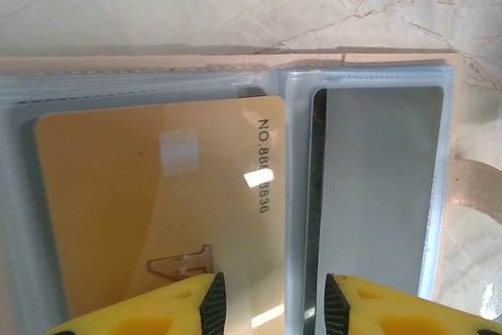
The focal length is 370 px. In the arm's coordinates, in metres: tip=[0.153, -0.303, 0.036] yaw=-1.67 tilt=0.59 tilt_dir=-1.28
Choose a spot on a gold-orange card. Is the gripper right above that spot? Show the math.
Gold-orange card: at (148, 210)
Going straight down, the gripper lands at: (257, 277)
Error right in the image ≈ -0.027 m
Error up in the image ≈ 0.025 m
Image right, in the arm's axes = (cos(yaw), sin(yaw)) = (cos(-1.67), sin(-1.67)) = (-0.099, -0.995)
Image up, in the arm's axes = (-sin(yaw), cos(yaw)) = (0.995, -0.099)
Move = error right × image right + error up × image up = -0.027 × (-0.099, -0.995) + 0.025 × (0.995, -0.099) = (0.028, 0.024) m
Target = tip + move = (0.153, -0.303) + (0.028, 0.024) = (0.181, -0.279) m
Distance to move = √(0.028² + 0.024²) = 0.037 m
Lined up (within 0.02 m)? 0.037 ≥ 0.02, so no
